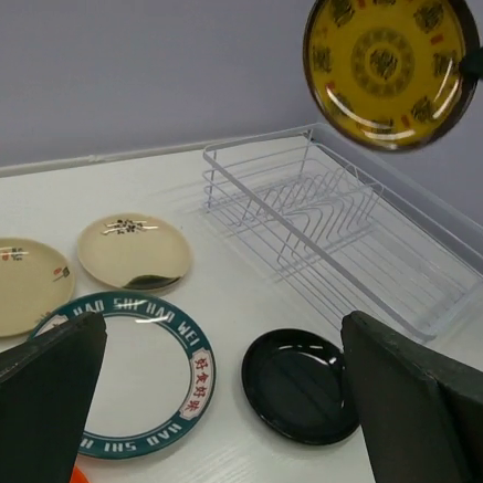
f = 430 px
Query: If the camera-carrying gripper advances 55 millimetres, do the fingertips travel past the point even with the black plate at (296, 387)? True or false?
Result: False
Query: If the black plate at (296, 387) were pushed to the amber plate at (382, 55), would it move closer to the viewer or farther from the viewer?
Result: Closer
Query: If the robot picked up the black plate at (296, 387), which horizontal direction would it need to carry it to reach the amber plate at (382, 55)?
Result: Right
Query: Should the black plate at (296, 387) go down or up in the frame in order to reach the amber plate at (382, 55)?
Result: Up
